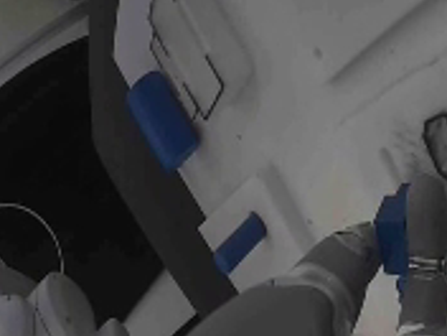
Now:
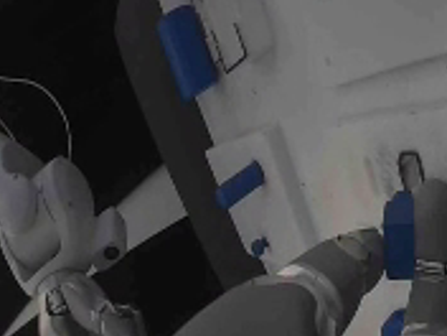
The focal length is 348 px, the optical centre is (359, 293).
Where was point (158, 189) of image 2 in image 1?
[162, 295]
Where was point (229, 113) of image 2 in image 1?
[217, 174]
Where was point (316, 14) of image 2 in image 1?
[294, 1]
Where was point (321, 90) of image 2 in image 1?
[314, 97]
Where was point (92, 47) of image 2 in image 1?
[76, 170]
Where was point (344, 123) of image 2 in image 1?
[348, 119]
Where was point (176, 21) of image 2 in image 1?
[145, 90]
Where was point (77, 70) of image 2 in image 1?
[65, 195]
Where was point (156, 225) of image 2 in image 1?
[163, 333]
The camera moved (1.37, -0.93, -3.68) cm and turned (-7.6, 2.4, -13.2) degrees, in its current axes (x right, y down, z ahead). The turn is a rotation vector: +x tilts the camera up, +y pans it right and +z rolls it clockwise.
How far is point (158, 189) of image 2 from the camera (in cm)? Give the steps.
In image 1: (162, 295)
Lens distortion: too large to triangulate
Depth: about 152.1 cm
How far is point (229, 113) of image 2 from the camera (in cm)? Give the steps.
In image 1: (217, 174)
Lens distortion: too large to triangulate
Depth: about 28.6 cm
